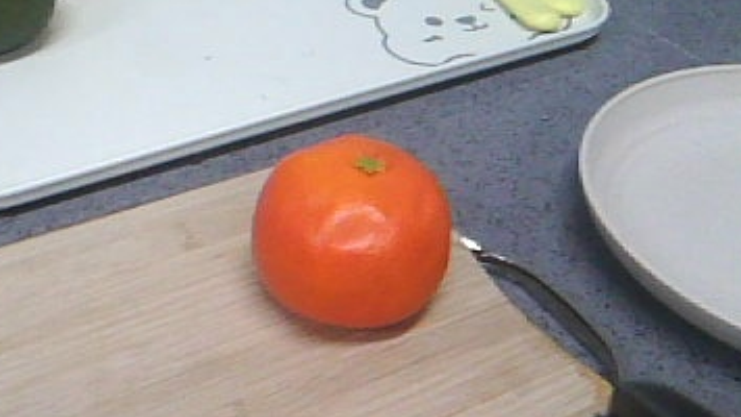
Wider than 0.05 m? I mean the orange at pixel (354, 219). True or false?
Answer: True.
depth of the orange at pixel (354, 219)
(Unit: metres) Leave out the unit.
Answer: 0.335
